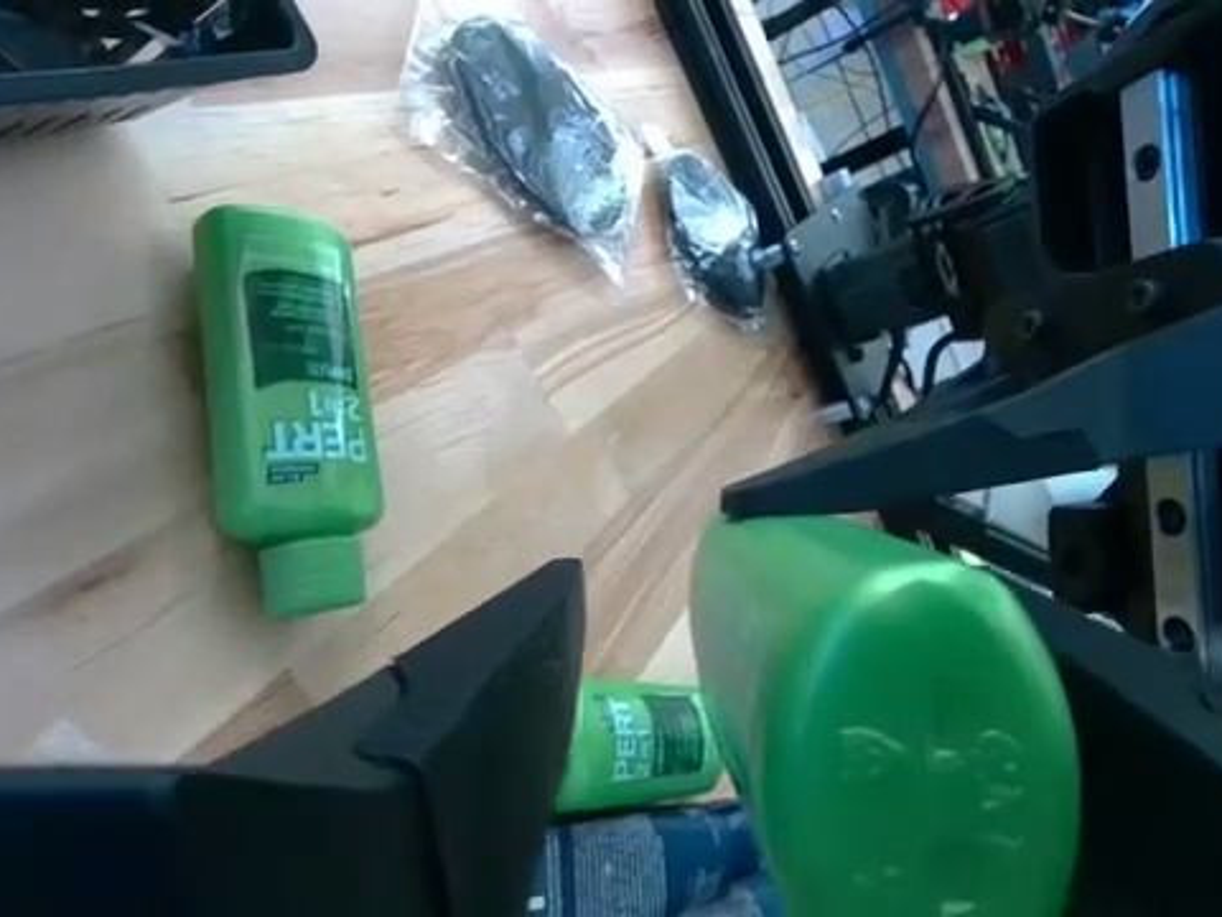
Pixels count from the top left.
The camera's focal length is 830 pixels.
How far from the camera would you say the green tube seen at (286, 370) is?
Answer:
19.5 centimeters
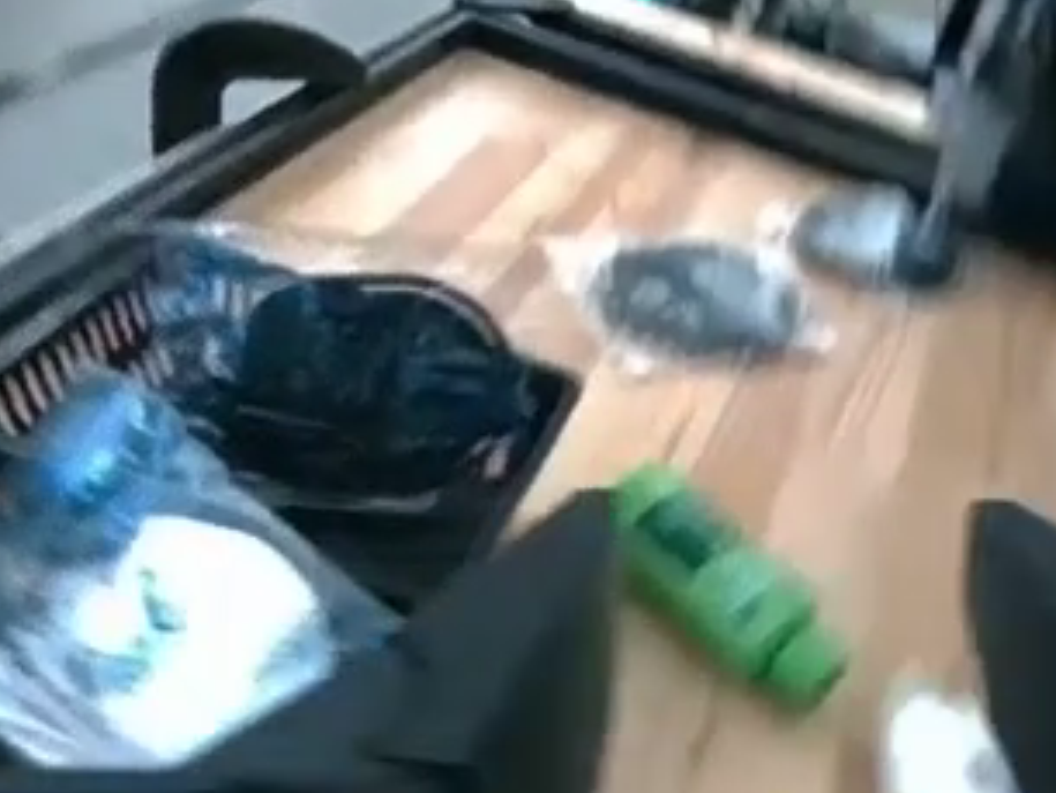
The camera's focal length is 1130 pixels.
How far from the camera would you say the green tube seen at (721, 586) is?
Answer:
37.0 centimeters
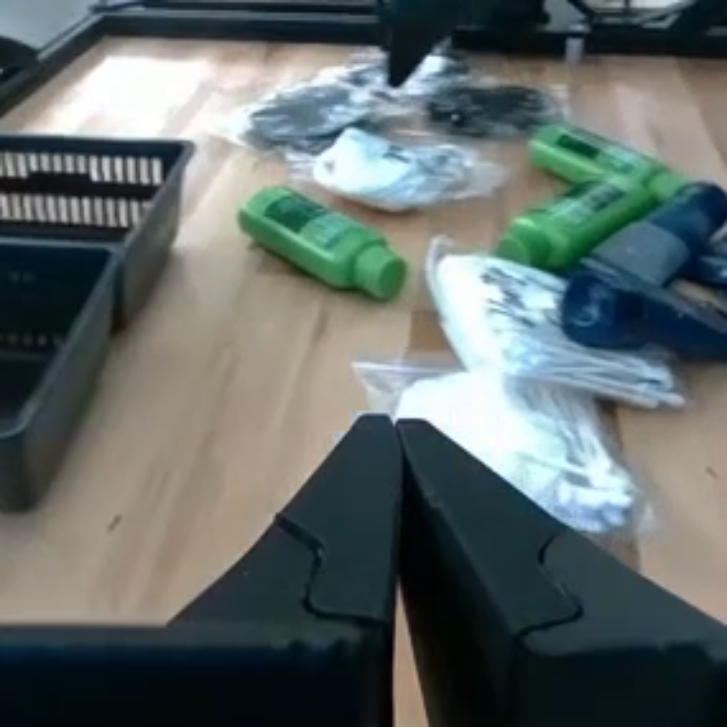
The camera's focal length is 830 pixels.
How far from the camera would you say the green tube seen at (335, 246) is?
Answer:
40.9 centimeters
